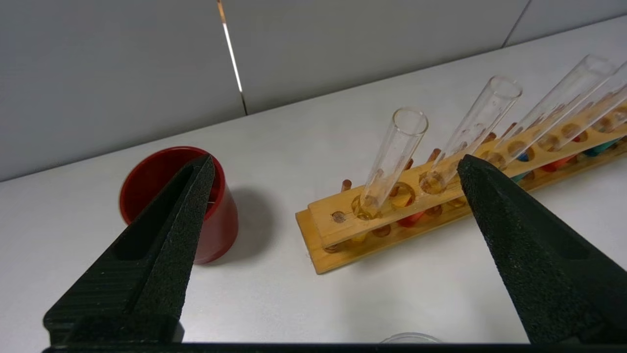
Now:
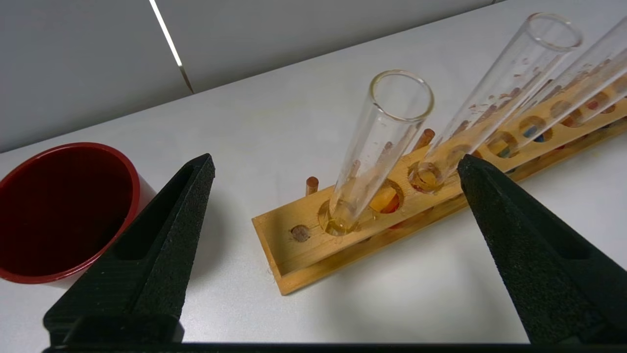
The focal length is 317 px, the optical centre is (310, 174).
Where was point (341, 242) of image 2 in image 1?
[368, 224]
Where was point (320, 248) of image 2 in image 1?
[352, 228]
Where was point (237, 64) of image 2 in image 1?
[285, 92]
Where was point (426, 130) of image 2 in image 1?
[435, 149]
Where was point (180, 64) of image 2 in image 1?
[241, 90]
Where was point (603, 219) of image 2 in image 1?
[589, 232]
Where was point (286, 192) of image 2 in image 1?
[322, 195]
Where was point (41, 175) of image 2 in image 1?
[153, 167]
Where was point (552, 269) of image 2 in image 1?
on the gripper
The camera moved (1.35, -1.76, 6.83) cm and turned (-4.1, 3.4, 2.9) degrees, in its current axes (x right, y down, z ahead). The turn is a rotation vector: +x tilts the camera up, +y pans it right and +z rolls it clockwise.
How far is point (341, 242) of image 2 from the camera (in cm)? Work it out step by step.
Match in image 1: (368, 224)
Lens distortion: small
Without the rotation = (368, 224) rotated by (4.1, -3.4, -2.9) degrees = (350, 198)
Parallax in y = 198 - 242 = -44 px
Pixels from centre = 198 - 174 = 24 px
Depth = (focal length · move down - pixels from centre · move ahead) / parallax = (317 · (-1.76) - 24 · 6.83) / (-44) = (-557.92 - 163.92) / (-44) = -721.84 / (-44) = 16.4 cm
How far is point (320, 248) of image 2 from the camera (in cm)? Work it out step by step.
Match in image 1: (352, 228)
Lens distortion: small
Without the rotation = (352, 228) rotated by (4.1, -3.4, -2.9) degrees = (335, 203)
Parallax in y = 203 - 248 = -45 px
Pixels from centre = 203 - 174 = 29 px
Depth = (focal length · move down - pixels from centre · move ahead) / parallax = (317 · (-1.76) - 29 · 6.83) / (-45) = (-557.92 - 198.07) / (-45) = -755.99 / (-45) = 16.8 cm
